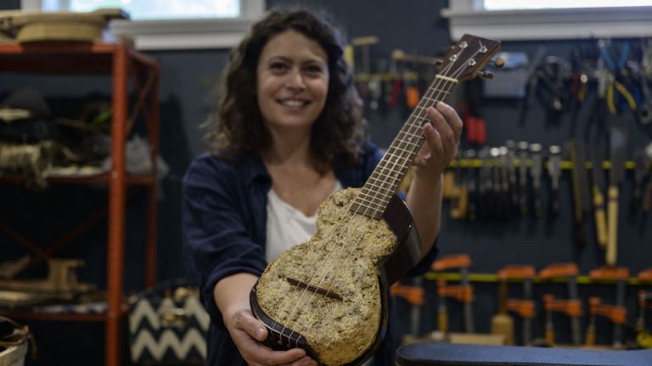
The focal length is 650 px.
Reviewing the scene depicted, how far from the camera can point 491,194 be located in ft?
10.5

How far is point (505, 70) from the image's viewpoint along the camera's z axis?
322cm

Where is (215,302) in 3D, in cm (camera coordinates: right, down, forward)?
(-21, 22, 121)

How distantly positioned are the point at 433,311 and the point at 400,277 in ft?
7.56

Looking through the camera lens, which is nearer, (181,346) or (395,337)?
(395,337)

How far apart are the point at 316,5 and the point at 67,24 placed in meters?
1.27

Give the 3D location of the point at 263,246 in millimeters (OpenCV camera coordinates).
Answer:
(-135, 137, 1401)

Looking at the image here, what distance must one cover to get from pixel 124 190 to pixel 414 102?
4.80 ft

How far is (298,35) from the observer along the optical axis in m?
1.48

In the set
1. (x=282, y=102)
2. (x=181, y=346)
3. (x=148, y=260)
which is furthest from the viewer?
(x=148, y=260)

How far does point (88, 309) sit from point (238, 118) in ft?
5.65

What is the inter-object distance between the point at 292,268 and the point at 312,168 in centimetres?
49

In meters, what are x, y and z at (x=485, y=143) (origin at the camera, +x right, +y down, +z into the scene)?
(0.81, -0.20, 3.30)

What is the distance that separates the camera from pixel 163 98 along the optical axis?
11.4 ft

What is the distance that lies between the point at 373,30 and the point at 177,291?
65.6 inches

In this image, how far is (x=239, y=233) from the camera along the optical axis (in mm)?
1297

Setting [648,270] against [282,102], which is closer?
[282,102]

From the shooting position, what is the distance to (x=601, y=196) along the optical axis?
3.14 metres

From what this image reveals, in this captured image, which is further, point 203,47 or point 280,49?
point 203,47

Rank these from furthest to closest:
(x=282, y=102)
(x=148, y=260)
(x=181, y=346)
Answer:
(x=148, y=260), (x=181, y=346), (x=282, y=102)

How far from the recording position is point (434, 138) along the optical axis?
1.16 meters

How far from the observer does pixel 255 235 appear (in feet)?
4.60

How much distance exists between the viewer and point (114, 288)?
285 cm
